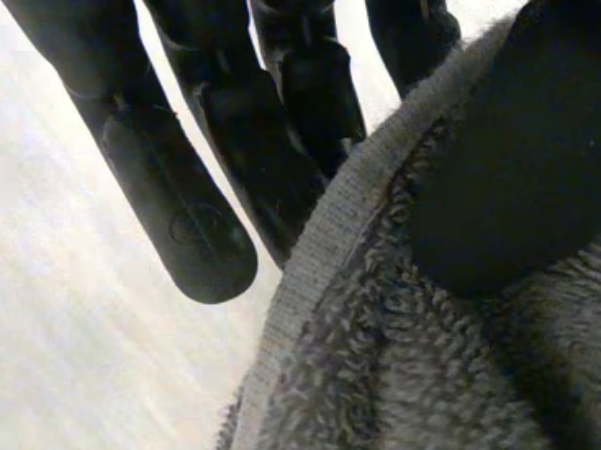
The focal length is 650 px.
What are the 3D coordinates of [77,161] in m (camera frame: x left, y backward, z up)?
(0.181, -0.567, 0.051)

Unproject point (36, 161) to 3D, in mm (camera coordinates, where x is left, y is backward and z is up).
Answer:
(211, -559, 50)

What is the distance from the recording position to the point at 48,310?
516 millimetres

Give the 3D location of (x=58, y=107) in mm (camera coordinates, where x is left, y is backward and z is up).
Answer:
(200, -581, 97)

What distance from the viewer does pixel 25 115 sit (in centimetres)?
57.2

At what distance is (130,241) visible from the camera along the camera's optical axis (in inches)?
21.74

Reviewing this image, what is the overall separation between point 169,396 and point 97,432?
0.057m

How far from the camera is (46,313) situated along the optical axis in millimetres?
515

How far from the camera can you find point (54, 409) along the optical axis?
0.489 metres

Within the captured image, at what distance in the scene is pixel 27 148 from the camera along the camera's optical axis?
561mm

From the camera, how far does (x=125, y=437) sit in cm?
49.2

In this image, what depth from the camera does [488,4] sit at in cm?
75.3

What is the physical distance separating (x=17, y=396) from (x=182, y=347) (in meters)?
0.122

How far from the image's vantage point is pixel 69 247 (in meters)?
0.538

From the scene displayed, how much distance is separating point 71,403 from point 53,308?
7.5 cm
